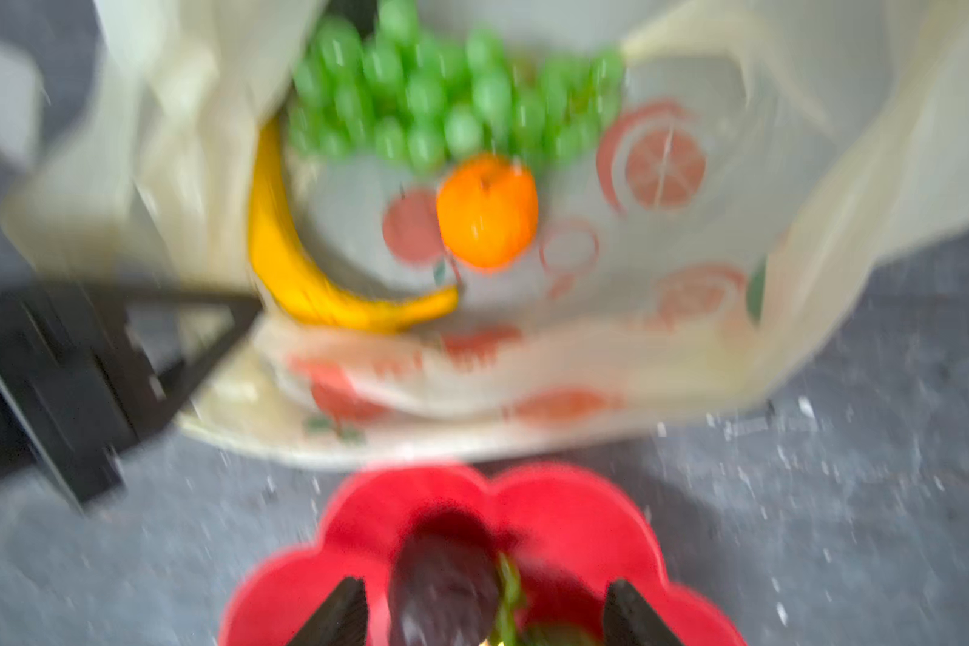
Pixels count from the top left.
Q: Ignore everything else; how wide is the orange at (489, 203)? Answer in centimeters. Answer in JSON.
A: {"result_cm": 5.3}
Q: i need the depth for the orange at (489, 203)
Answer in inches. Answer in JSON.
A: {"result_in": 8.0}
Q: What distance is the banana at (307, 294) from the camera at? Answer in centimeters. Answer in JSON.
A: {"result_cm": 21.6}
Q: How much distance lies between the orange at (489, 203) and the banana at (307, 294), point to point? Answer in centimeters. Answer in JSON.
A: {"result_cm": 10.5}
